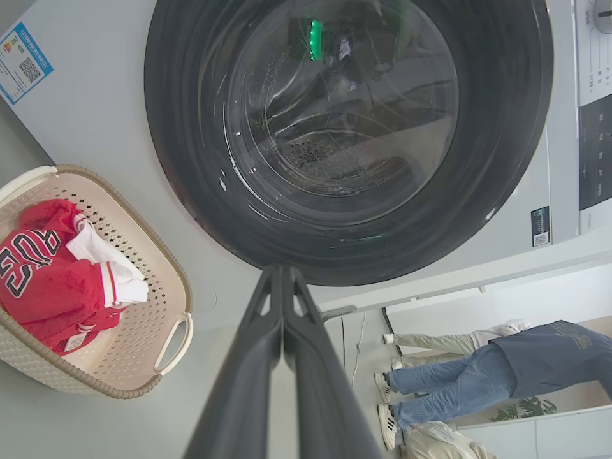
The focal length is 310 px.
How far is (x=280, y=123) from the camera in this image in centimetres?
43.6

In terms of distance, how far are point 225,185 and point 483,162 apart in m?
0.33

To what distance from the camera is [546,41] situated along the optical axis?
0.31 meters

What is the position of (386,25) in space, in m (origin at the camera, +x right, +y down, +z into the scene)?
(0.093, -0.238, 0.363)

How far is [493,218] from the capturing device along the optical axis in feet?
1.44

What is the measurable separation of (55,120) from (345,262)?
471mm

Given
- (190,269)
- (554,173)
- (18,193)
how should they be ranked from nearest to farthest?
(18,193) < (554,173) < (190,269)

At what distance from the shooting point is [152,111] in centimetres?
37.8

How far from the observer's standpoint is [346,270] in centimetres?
46.5

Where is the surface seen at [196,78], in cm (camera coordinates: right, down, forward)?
(-13.4, -18.4, 37.0)

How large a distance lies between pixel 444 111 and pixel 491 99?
0.05 metres

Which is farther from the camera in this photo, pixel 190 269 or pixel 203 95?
pixel 190 269

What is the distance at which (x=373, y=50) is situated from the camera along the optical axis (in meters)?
0.38

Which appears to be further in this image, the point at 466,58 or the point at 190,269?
the point at 190,269

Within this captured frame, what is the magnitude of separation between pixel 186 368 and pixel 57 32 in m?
0.60

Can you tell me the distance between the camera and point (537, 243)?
0.45m

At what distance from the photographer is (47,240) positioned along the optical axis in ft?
1.26

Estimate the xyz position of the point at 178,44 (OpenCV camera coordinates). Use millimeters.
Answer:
(-146, -212, 345)

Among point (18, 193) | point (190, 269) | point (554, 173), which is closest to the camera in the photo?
point (18, 193)

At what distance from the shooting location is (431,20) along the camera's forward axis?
0.35 meters

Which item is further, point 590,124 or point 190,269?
point 190,269

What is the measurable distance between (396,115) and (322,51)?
0.12 metres

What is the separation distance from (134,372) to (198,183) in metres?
0.27
